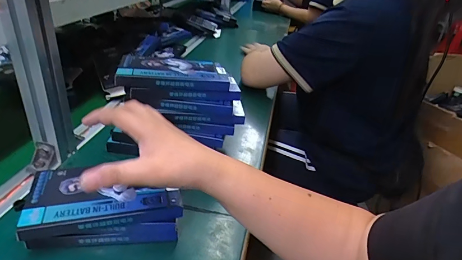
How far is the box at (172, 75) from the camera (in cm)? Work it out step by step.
Edges: (116, 70), (228, 76)
Real span ≈ 17.6 cm
Span in the image = sqrt((228 - 116)^2 + (76 - 70)^2) = 112 px
Focal length ≈ 320 px
Distance = focal length * real span / span in the image = 320 * 17.6 / 112 = 50.3 cm
